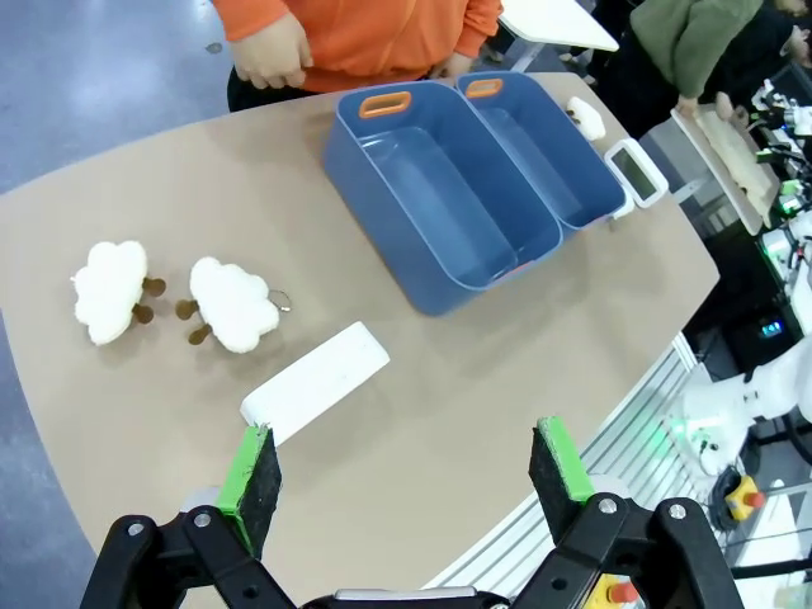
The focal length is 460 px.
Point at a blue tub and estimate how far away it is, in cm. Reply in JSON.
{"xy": [452, 216], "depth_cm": 60.4}
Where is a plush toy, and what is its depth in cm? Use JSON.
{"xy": [111, 286], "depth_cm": 37.0}
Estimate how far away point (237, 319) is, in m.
0.41
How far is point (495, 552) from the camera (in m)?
0.61
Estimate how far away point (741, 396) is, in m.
0.74
